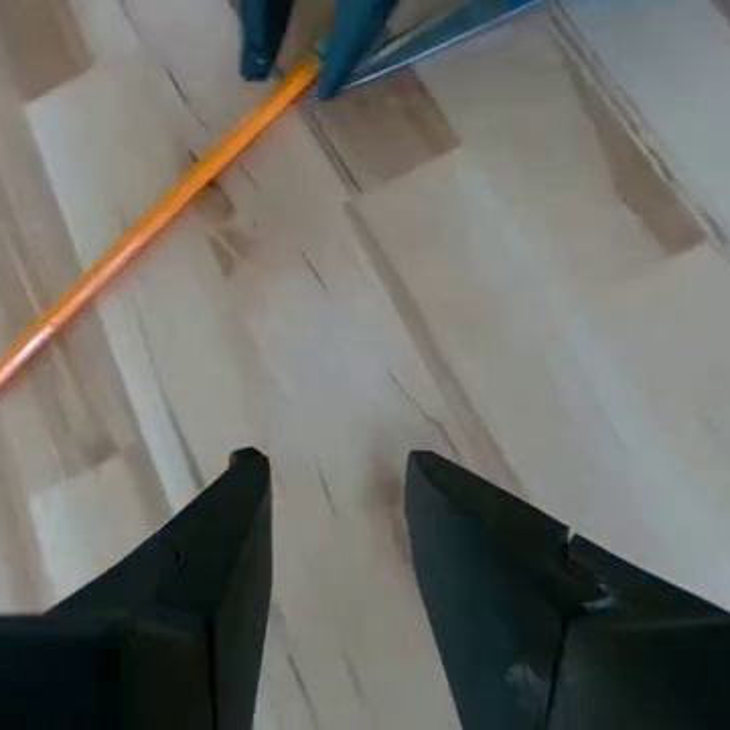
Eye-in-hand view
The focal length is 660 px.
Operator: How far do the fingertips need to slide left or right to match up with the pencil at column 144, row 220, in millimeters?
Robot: Left by 60 millimeters
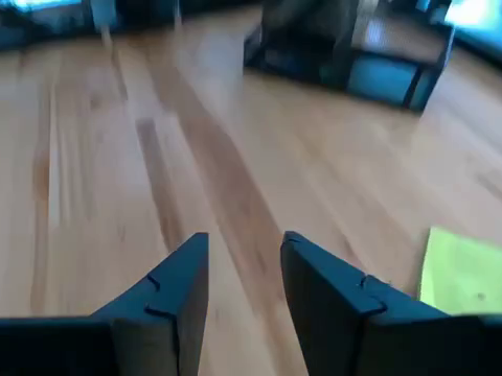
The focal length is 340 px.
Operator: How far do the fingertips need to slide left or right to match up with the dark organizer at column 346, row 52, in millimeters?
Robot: Right by 131 millimeters
